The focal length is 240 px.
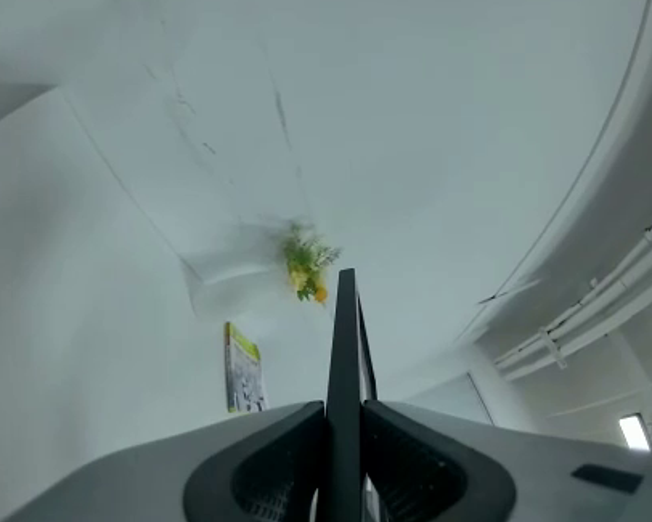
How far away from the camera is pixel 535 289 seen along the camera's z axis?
64.22 inches

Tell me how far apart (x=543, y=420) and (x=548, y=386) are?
0.40 meters

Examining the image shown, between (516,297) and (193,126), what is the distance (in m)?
2.22

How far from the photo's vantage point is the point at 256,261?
60.4cm

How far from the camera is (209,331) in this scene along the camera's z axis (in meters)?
0.55

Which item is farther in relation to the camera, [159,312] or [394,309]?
[394,309]

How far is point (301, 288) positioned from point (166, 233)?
1.038 ft

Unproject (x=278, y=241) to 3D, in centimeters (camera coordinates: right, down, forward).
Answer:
(-11.4, -4.7, 58.2)

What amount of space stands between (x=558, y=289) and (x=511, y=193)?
211.6cm

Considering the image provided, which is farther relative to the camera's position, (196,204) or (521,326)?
(521,326)

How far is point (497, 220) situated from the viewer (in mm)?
765

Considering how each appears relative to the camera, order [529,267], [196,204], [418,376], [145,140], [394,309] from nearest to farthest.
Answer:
[145,140] < [196,204] < [394,309] < [529,267] < [418,376]

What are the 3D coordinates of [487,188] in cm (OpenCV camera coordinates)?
(47.8, -22.8, 63.1)

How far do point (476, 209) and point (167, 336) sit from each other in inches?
34.65

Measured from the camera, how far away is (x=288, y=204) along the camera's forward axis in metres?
0.52

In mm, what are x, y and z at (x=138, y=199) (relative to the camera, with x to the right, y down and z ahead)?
(-353, -121, 402)

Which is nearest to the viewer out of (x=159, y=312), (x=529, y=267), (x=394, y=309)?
(x=159, y=312)

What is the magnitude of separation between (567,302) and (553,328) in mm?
750

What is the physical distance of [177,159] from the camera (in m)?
0.38

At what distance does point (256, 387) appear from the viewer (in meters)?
0.66

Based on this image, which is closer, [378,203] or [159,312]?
[159,312]

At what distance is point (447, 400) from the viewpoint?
217.2 cm

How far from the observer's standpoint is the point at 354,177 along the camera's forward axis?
510mm
